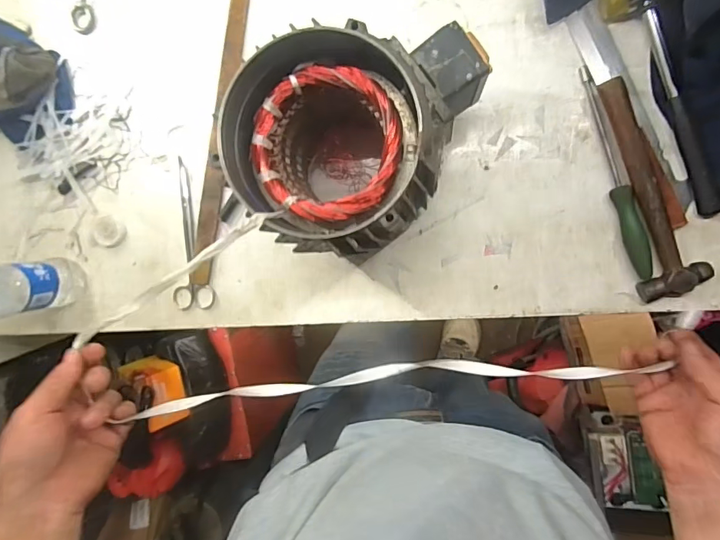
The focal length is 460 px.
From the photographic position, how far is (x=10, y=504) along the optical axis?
0.330 m

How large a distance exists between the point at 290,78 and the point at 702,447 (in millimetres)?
443

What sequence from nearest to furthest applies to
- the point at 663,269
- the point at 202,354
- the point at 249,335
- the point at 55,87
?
1. the point at 663,269
2. the point at 55,87
3. the point at 202,354
4. the point at 249,335

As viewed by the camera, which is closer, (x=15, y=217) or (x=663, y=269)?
(x=663, y=269)

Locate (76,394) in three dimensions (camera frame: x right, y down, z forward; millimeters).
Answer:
(-239, 105, 392)

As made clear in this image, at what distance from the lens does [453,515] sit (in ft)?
1.074

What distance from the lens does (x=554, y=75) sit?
525mm

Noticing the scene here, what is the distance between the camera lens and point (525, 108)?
20.92 inches

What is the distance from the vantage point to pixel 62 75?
1.978ft

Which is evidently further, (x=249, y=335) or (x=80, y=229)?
(x=249, y=335)

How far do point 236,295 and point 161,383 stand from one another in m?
0.389

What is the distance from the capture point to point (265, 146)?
40.4 centimetres

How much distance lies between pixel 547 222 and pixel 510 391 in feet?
2.153

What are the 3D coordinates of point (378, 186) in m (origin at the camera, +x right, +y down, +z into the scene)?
(0.016, -0.071, 0.392)

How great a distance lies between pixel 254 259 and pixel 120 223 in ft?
0.613

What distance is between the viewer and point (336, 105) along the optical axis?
20.56 inches

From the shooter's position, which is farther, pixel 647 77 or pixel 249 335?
pixel 249 335

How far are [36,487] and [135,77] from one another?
0.484 m

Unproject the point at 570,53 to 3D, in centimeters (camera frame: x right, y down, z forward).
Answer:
(24.0, -24.6, 52.1)

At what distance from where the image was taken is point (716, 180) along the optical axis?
489mm

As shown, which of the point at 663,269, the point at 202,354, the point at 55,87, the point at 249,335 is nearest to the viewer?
the point at 663,269

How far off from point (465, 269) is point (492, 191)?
9.7 centimetres

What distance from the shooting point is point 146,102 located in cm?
59.5
